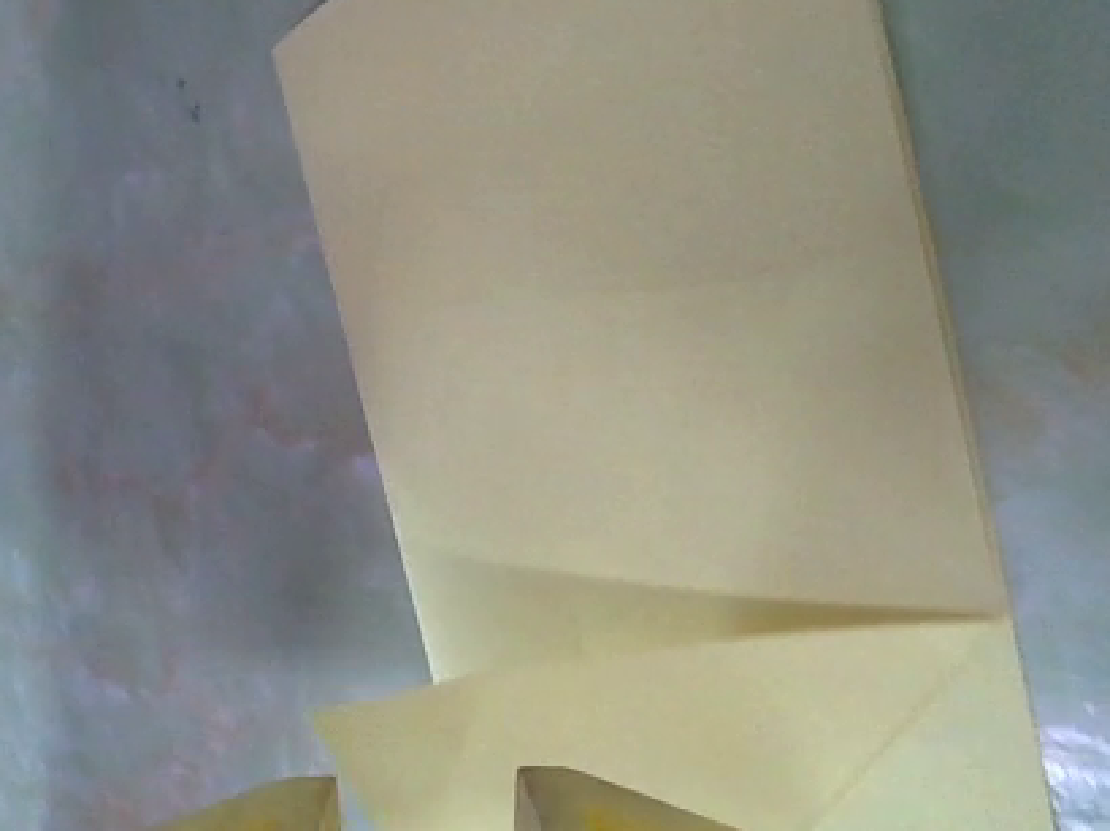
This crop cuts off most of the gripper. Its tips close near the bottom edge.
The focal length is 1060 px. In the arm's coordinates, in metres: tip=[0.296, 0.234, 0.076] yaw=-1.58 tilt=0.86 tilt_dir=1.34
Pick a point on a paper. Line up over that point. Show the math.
Paper: pixel (602, 131)
Going straight down, the gripper lands at: (808, 596)
Offset right in the picture ≈ -0.034 m
Offset up in the picture ≈ 0.059 m
Picture right, in the arm's axes = (cos(yaw), sin(yaw)) = (cos(-1.58), sin(-1.58)) = (-0.009, -1.000)
Picture up, in the arm's axes = (-sin(yaw), cos(yaw)) = (1.000, -0.009)
Move = offset right × picture right + offset up × picture up = -0.034 × (-0.009, -1.000) + 0.059 × (1.000, -0.009) = (0.059, 0.033) m
Goal = tip + move = (0.296, 0.234) + (0.059, 0.033) = (0.355, 0.267) m
Length of the move = √(0.059² + 0.033²) = 0.068 m
Already lined up (within 0.02 m)? 0.068 ≥ 0.02, so no
